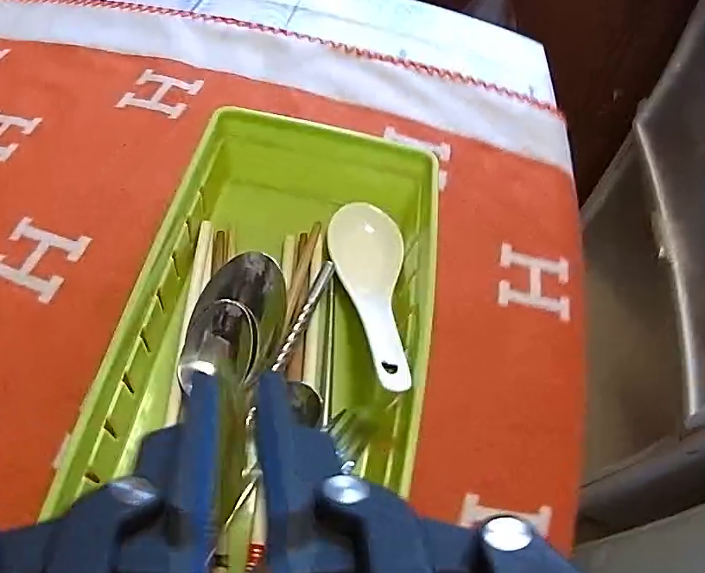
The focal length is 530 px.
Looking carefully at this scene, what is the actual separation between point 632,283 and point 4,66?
90.0cm

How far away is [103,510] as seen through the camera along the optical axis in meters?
0.07

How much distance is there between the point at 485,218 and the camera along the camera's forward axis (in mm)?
317

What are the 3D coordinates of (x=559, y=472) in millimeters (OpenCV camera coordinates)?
(106, 91, 238)

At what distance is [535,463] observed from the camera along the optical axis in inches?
9.37

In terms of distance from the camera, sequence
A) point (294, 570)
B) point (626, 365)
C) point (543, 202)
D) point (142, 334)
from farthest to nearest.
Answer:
point (626, 365), point (543, 202), point (142, 334), point (294, 570)

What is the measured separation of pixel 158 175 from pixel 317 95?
0.13 metres

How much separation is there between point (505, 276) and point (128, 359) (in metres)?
0.21

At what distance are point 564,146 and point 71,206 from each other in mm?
350

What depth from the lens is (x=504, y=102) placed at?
39.2cm

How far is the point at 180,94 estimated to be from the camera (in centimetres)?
32.6

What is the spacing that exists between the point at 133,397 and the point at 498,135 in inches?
11.81

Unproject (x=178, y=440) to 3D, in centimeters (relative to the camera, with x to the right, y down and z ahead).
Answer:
(-3.2, 2.9, 9.3)

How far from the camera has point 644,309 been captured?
0.75 meters

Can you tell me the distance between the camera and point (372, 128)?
341 mm

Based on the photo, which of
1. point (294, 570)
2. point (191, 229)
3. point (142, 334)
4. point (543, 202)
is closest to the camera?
point (294, 570)

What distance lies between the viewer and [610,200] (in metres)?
0.94

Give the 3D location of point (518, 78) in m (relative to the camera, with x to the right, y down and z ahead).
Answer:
(0.153, -0.176, 0.425)

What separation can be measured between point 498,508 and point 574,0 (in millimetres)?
825

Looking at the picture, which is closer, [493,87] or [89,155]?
[89,155]

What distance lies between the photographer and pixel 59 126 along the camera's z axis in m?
0.29

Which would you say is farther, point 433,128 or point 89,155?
point 433,128

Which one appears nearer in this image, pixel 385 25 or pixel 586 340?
pixel 586 340
